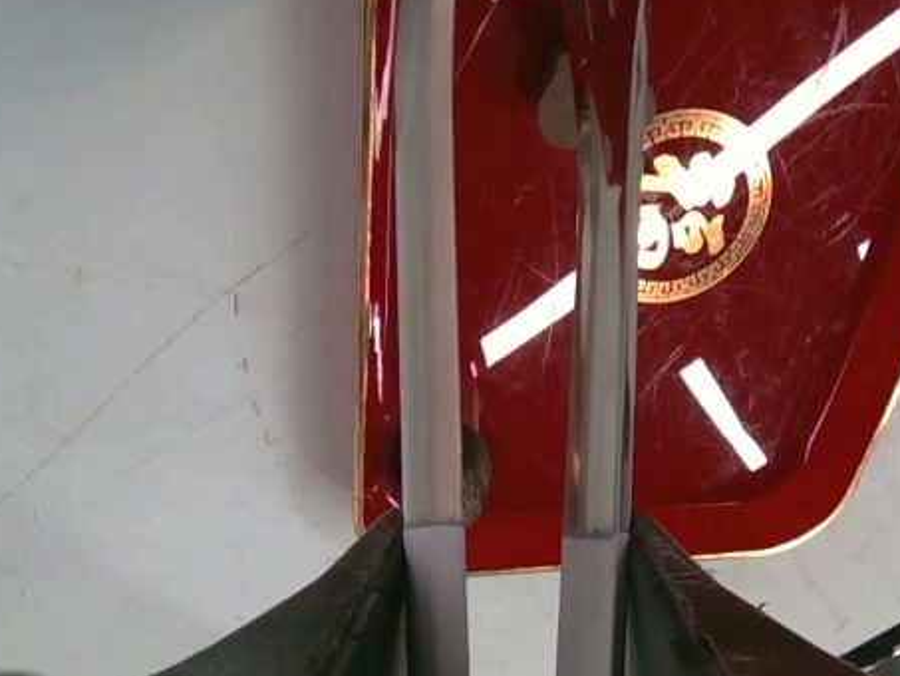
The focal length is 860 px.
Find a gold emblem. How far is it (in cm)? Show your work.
Position in the image: (704, 213)
Endpoints: (699, 292), (711, 110)
Span in pixels = sqrt((711 - 699)^2 + (292 - 110)^2) = 182 px
Real span ≈ 5.2 cm
Depth = focal length * real span / span in pixels = 860 * 5.2 / 182 = 24.6 cm
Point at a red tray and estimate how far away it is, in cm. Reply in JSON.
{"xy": [869, 48], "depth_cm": 21.7}
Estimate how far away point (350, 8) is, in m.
0.188
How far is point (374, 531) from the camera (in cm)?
12.7
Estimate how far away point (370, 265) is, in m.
0.223
